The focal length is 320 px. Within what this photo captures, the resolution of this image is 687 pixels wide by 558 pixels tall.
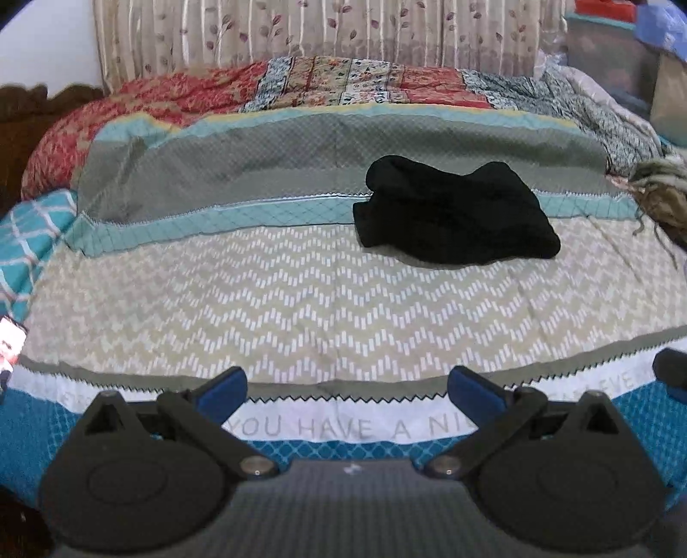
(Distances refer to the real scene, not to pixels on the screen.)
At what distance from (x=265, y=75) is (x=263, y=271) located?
0.844 m

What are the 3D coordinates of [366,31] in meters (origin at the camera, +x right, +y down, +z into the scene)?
(0.063, -1.087, 0.998)

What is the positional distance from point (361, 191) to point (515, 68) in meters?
1.290

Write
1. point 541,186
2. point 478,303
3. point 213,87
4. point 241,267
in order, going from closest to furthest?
point 478,303
point 241,267
point 541,186
point 213,87

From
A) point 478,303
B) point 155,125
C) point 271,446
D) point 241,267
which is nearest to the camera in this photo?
point 271,446

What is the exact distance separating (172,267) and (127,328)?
13.0 centimetres

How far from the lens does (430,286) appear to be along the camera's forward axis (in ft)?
1.271

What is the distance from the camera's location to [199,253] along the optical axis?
46.5 centimetres

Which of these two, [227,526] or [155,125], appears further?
[155,125]

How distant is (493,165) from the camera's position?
20.37 inches

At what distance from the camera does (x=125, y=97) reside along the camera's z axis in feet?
2.379

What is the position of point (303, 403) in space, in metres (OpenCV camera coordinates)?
(-0.044, 0.099, 0.280)

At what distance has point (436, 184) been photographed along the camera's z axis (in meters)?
0.398

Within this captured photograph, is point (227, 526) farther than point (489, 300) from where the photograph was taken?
No

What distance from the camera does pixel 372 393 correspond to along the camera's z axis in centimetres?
28.7

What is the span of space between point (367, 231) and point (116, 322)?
15.23 inches

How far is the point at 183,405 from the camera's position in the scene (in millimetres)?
81

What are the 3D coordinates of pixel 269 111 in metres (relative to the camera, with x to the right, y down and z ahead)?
(-0.203, -0.451, 0.682)

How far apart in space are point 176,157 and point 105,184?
196 mm

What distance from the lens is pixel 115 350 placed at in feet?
1.068

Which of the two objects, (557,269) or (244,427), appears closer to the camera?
(244,427)

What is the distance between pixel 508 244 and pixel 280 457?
0.370 metres

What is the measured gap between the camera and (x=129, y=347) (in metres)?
0.328
